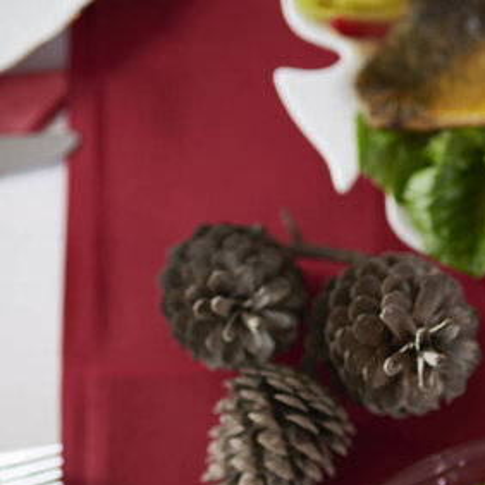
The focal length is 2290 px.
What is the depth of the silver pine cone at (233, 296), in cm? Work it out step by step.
Endpoints: (233, 223), (233, 370)
Physical size ~ 7.1 cm
Size in the image = 370 - 223 = 147 px
Distance from the camera = focal length * physical size / size in the image = 2290 * 7.1 / 147 = 110.6 cm
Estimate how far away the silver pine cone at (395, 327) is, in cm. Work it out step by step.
Endpoints: (308, 340), (479, 340)
Physical size ~ 8.0 cm
Size in the image = 479 - 308 = 171 px
Distance from the camera = focal length * physical size / size in the image = 2290 * 8.0 / 171 = 107.1 cm
